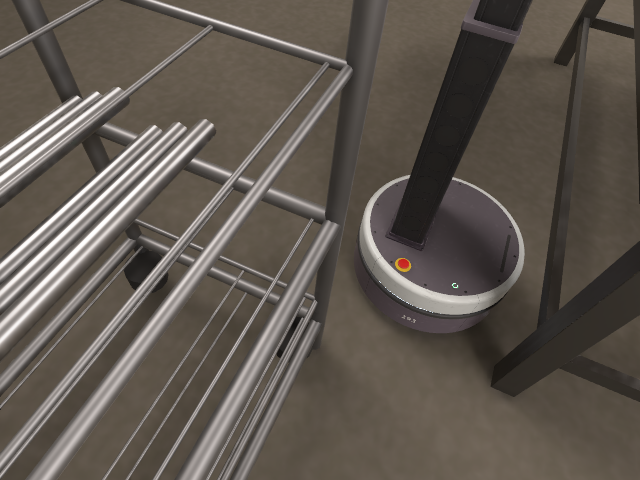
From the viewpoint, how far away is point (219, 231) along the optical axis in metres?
0.380

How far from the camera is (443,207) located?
4.560 feet

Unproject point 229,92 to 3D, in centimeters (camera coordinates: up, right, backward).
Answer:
(72.0, -44.2, -206.1)

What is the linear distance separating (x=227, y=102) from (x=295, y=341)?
140.1 cm

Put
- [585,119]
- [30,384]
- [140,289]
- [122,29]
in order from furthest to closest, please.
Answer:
1. [122,29]
2. [585,119]
3. [30,384]
4. [140,289]

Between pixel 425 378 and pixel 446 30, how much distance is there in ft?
7.190

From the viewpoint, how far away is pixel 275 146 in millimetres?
1857

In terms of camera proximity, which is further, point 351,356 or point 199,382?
point 351,356

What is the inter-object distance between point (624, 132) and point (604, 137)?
0.440 ft

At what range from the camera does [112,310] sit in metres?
1.347

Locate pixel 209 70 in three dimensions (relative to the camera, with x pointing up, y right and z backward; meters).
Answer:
(0.865, -0.564, -2.156)

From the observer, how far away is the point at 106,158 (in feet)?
3.398

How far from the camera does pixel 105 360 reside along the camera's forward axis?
1252mm

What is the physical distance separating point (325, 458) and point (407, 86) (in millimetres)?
1806

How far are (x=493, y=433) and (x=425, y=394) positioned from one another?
0.211 m

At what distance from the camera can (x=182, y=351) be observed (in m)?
1.286

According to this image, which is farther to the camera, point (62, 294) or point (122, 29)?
point (122, 29)

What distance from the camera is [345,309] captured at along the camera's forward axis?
1.411 m

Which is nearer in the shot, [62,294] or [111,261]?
[62,294]

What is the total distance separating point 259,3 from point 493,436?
2614 millimetres

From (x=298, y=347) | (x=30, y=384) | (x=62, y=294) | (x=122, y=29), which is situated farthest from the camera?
(x=122, y=29)

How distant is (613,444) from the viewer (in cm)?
122.0

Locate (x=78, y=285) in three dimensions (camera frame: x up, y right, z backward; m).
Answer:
(-0.150, -0.795, -1.390)
